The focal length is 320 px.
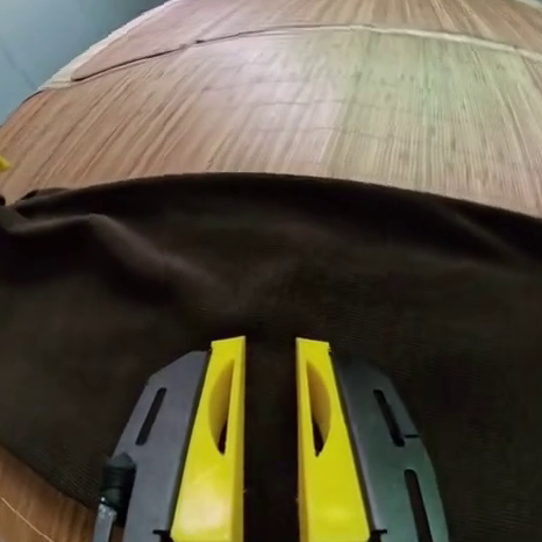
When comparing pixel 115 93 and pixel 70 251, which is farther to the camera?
pixel 115 93

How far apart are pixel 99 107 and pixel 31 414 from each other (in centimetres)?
59.4

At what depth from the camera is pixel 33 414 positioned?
0.20 m

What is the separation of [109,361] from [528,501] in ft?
0.97

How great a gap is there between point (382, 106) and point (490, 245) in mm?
232

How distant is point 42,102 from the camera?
2.446ft

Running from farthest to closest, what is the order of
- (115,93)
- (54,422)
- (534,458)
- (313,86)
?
(115,93) → (313,86) → (54,422) → (534,458)

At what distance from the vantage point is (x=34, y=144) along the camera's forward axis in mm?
583

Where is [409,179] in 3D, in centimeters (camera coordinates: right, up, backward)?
(12.6, 8.9, -28.6)

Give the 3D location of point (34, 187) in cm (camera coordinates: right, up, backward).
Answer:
(-39.1, 16.2, -46.5)

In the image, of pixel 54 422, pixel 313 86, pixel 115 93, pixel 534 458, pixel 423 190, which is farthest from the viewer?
pixel 115 93

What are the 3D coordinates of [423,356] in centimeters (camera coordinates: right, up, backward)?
(9.4, -4.8, -18.1)

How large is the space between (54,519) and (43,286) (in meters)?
0.22

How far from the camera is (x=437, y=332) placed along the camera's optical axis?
0.615ft

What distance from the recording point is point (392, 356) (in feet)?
0.61

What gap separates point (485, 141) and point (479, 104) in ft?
0.29

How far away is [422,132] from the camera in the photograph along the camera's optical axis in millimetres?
324

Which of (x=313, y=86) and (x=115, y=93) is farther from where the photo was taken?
(x=115, y=93)

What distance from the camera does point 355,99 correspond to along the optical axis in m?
0.38

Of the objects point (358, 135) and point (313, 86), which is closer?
point (358, 135)

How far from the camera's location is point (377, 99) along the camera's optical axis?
0.37 metres

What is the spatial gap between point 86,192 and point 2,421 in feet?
0.81

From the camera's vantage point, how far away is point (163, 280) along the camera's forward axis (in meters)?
0.25
